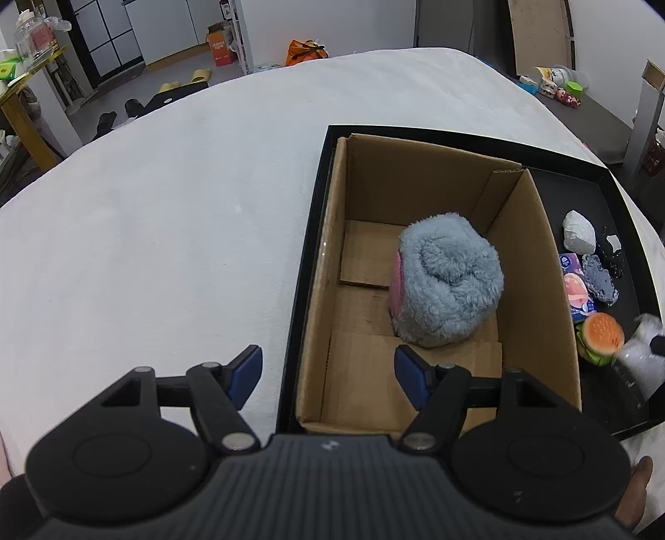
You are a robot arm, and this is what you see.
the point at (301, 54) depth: 108.6 cm.
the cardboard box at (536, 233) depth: 17.4 cm.
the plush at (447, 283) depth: 18.6 cm.
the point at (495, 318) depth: 22.4 cm.
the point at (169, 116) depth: 45.3 cm.
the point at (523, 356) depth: 17.5 cm.
